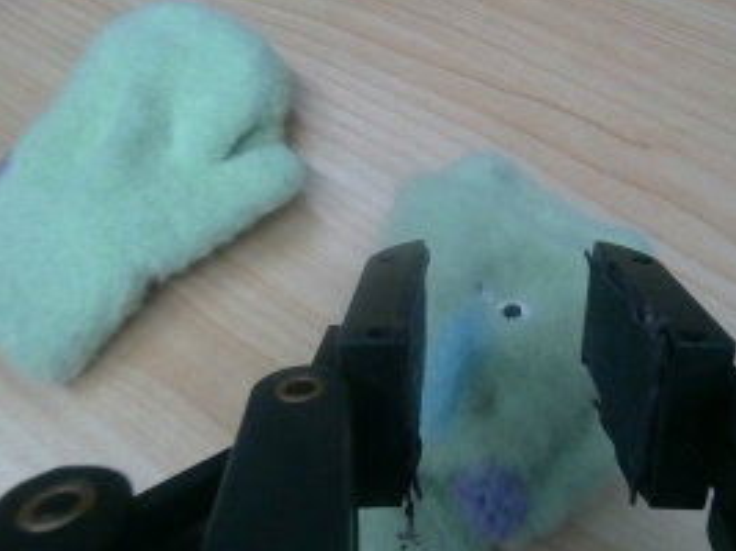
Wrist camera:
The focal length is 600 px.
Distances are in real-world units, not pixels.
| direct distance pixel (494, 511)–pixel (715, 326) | 0.080 m |
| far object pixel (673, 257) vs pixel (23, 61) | Pixel (23, 61) |
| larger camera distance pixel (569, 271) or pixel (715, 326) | Pixel (569, 271) |
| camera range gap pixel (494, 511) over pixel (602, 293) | 0.042 m |
